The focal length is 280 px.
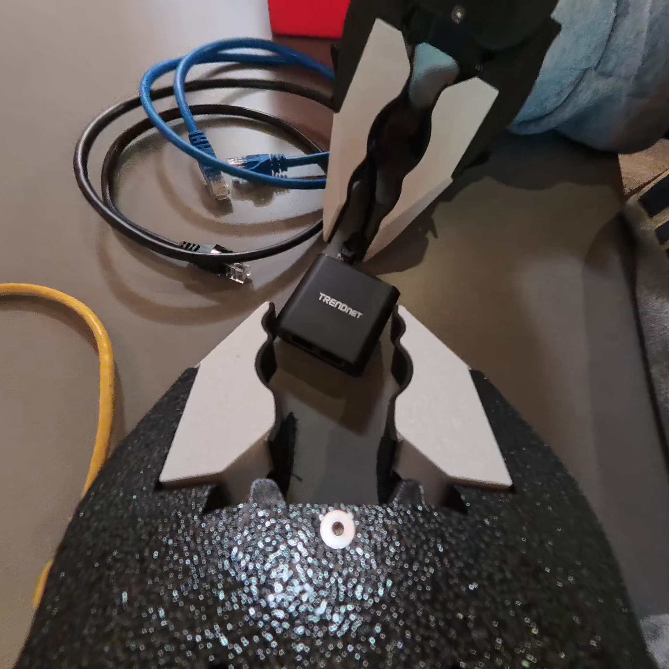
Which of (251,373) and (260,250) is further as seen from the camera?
(260,250)

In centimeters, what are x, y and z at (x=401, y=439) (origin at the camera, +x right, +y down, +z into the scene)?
(1.7, 2.6, 6.9)

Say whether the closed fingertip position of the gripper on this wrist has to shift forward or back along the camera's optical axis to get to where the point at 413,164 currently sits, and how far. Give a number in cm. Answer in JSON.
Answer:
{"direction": "forward", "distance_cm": 6.9}

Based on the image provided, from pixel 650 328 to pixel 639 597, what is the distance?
14.8 centimetres

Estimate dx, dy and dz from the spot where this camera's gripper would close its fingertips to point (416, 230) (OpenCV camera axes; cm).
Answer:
(5.8, -5.7, 4.7)

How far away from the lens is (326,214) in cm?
16.8

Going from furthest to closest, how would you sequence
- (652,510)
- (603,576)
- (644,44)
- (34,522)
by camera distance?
(644,44)
(652,510)
(34,522)
(603,576)

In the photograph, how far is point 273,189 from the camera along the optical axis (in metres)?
0.20

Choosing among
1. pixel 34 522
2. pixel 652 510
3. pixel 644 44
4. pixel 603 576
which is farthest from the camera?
pixel 644 44

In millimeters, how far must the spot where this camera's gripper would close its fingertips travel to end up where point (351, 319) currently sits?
14

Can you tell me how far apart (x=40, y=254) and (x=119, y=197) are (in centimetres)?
5.5

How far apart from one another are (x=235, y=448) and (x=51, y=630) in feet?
0.12

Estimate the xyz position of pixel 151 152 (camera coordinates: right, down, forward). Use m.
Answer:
(-0.127, -0.126, 0.194)

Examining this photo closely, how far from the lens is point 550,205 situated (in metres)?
0.22

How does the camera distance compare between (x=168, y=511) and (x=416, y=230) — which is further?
(x=416, y=230)

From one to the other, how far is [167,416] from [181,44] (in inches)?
12.80

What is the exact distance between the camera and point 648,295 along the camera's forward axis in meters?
0.18

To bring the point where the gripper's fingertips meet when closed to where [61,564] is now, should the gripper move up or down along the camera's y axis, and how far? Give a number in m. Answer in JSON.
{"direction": "down", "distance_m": 0.056}

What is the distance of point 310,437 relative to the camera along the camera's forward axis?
5.62 inches

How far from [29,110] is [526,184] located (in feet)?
1.21

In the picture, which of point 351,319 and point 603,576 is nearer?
point 603,576

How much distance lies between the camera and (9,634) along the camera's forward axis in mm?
105

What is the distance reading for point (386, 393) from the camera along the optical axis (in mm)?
155

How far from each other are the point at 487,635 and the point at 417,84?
8.83 inches

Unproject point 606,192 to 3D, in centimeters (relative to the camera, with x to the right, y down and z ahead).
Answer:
(22.7, -11.9, 23.4)

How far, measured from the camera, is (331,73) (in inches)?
9.17

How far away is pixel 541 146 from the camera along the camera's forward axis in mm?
245
